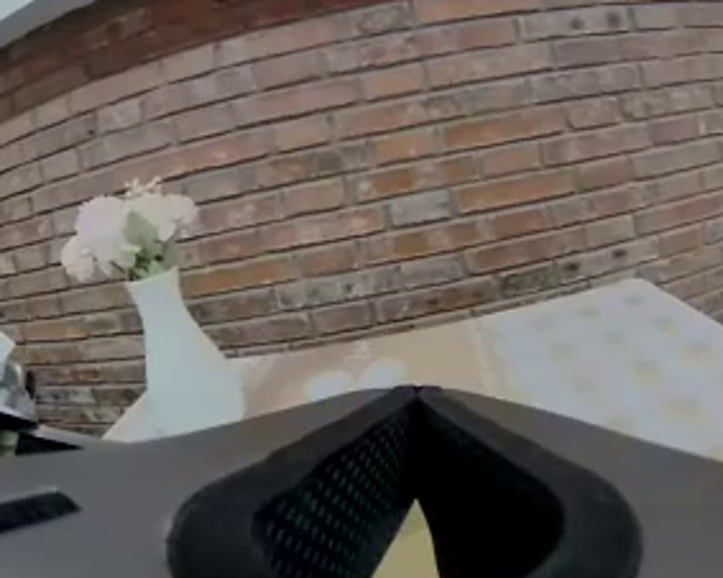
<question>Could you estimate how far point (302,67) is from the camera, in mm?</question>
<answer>It's roughly 611mm from the lens.</answer>
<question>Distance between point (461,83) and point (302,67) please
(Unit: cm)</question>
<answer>About 28.8cm.</answer>
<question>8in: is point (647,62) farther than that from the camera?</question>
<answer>yes</answer>
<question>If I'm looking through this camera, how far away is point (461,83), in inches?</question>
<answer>It's about 23.4in away.</answer>
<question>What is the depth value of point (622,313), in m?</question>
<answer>It's about 0.469m away.</answer>
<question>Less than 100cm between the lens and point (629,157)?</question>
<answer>yes</answer>
